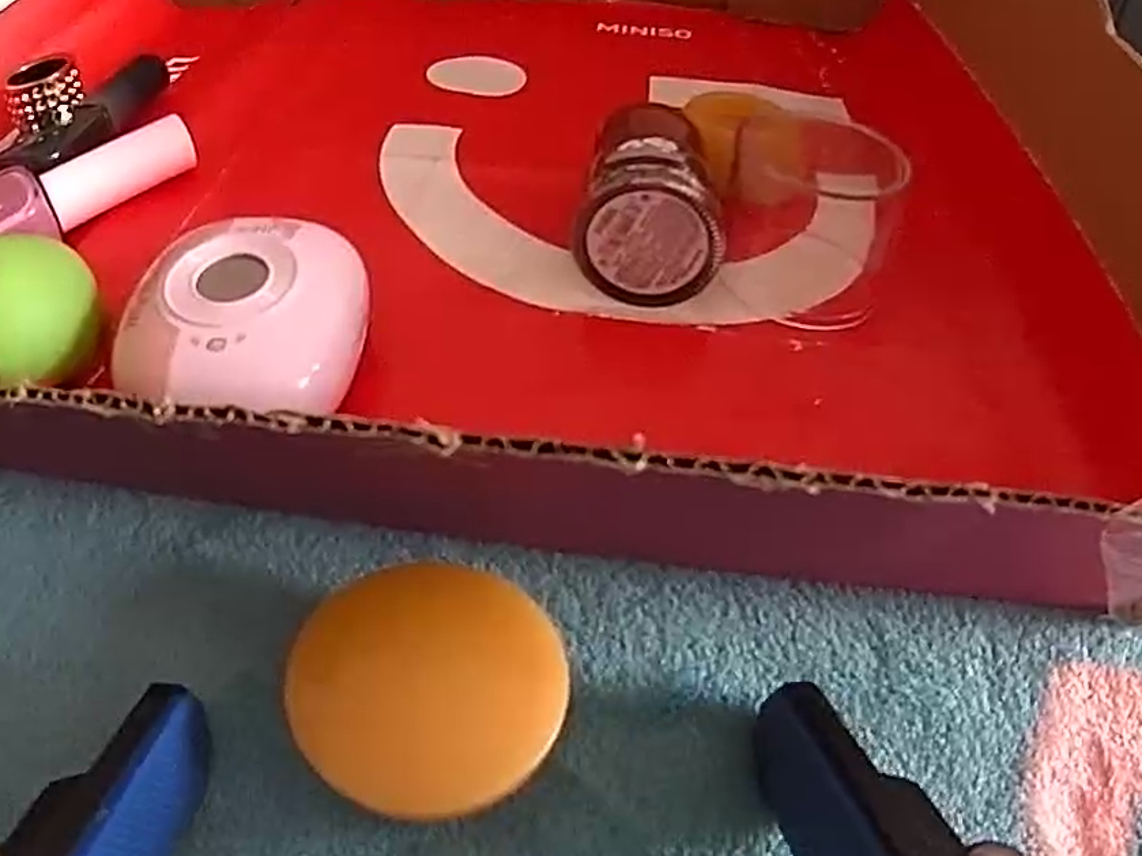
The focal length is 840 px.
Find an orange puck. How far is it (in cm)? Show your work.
Position in the image: (423, 679)
Edges: (283, 691), (568, 691)
Size in the image = 568 - 283 = 285 px
Real size ≈ 3.7 cm
Depth = focal length × real size / size in the image = 840 × 3.7 / 285 = 10.9 cm
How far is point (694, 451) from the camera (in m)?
0.146
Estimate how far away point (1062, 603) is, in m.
0.118
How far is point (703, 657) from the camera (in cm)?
12.3
